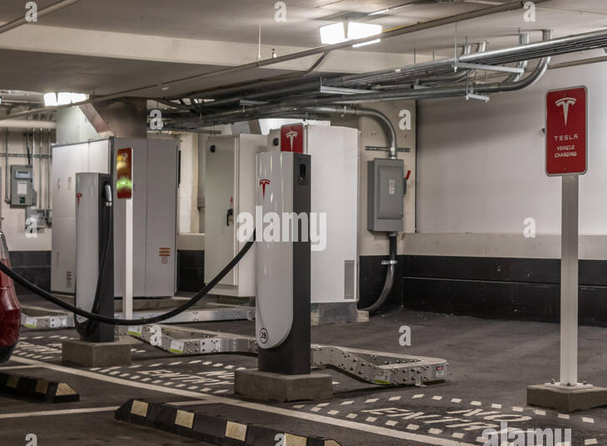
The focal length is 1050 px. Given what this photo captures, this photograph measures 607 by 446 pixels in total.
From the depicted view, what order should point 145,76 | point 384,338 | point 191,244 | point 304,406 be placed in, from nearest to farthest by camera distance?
1. point 304,406
2. point 384,338
3. point 145,76
4. point 191,244

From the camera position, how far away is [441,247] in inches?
637

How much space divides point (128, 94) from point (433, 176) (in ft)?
16.4

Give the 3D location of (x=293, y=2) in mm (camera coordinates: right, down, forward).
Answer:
(-112, -2440, 11739)

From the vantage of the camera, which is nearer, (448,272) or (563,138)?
(563,138)

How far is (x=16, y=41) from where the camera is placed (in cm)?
1293

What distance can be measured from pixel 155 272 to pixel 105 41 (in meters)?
4.29

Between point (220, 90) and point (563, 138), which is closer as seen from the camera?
point (563, 138)

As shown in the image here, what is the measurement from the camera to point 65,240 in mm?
17019

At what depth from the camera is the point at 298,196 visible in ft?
23.6

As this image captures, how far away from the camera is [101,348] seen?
28.9 feet

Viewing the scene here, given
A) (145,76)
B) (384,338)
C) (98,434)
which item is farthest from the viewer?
(145,76)

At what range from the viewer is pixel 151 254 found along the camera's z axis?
647 inches

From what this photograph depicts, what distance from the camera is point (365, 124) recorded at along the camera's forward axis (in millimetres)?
16384

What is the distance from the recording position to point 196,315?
13747 millimetres

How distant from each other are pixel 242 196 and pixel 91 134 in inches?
155

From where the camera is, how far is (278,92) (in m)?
15.2

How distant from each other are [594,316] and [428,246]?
334 centimetres

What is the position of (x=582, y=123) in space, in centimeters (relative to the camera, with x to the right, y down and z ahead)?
(187, -67, 713)

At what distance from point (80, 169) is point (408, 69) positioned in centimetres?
646

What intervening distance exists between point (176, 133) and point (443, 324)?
28.4 feet

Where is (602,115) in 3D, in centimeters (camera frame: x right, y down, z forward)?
(391, -141, 1392)
